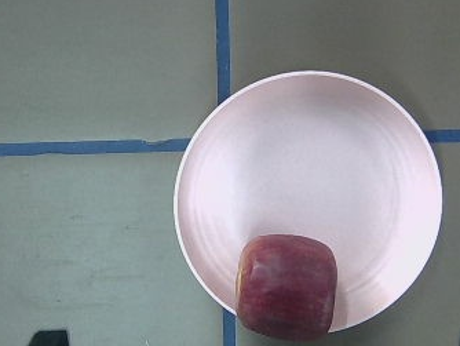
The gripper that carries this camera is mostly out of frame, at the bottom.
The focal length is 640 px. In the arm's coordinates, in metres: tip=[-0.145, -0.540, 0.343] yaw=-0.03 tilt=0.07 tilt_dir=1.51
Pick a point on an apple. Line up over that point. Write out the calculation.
Apple: pixel (285, 280)
Going straight down, the gripper lands at: (241, 178)
Gap right in the image ≈ 0.028 m
Gap up in the image ≈ -0.062 m
Image right, in the arm's axes = (cos(yaw), sin(yaw)) = (cos(-0.03), sin(-0.03)) = (1.000, -0.030)
Image up, in the arm's axes = (-sin(yaw), cos(yaw)) = (0.030, 1.000)
Move = gap right · image right + gap up · image up = 0.028 · (1.000, -0.030) + (-0.062) · (0.030, 1.000) = (0.026, -0.063) m
Goal = tip + move = (-0.145, -0.540) + (0.026, -0.063) = (-0.119, -0.603) m
Distance to move = √(0.026² + (-0.063)²) = 0.068 m
Already lined up (within 0.02 m)? 0.068 ≥ 0.02, so no
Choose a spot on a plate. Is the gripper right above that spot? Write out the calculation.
Plate: pixel (310, 153)
Going straight down, the gripper lands at: (241, 178)
Gap right in the image ≈ 0.052 m
Gap up in the image ≈ 0.018 m
Image right, in the arm's axes = (cos(yaw), sin(yaw)) = (cos(-0.03), sin(-0.03)) = (1.000, -0.030)
Image up, in the arm's axes = (-sin(yaw), cos(yaw)) = (0.030, 1.000)
Move = gap right · image right + gap up · image up = 0.052 · (1.000, -0.030) + 0.018 · (0.030, 1.000) = (0.053, 0.016) m
Goal = tip + move = (-0.145, -0.540) + (0.053, 0.016) = (-0.092, -0.524) m
Distance to move = √(0.053² + 0.016²) = 0.055 m
Lined up (within 0.02 m)? 0.055 ≥ 0.02, so no
